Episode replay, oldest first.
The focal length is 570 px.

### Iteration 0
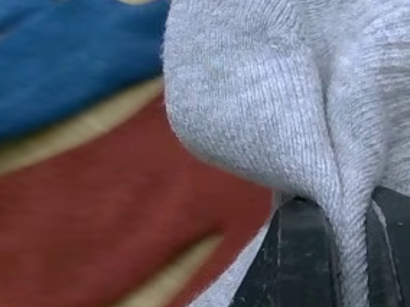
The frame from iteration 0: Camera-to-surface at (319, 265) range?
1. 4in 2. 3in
2

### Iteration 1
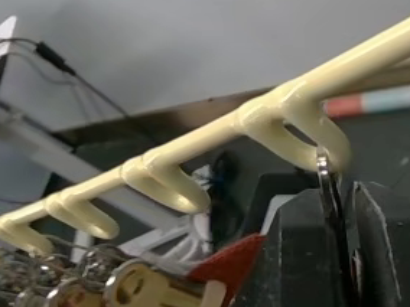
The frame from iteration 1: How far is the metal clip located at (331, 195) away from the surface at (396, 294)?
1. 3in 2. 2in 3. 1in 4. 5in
3
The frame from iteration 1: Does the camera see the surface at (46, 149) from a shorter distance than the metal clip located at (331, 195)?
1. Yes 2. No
2
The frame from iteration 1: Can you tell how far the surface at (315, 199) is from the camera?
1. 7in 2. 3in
2
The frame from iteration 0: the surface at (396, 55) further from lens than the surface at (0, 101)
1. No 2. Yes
1
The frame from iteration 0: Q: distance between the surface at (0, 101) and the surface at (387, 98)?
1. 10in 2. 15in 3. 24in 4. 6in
1
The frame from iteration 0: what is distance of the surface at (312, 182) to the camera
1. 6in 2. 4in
2
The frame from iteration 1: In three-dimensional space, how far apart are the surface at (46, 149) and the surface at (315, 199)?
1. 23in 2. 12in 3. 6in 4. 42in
4
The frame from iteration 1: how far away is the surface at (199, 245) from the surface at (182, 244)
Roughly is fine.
2in.
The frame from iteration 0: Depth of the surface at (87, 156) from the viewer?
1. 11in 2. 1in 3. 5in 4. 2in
1
